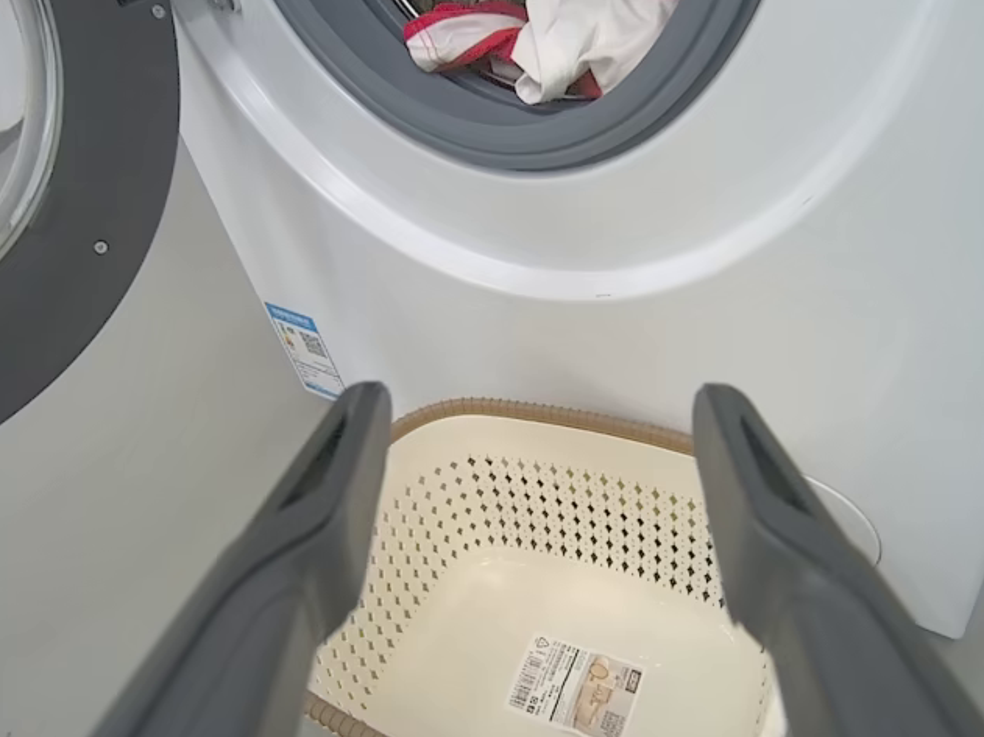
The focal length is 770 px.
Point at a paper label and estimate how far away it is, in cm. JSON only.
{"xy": [574, 689], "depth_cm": 52.7}
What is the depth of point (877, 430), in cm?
39.2
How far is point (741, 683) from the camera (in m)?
0.494
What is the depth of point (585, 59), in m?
0.437
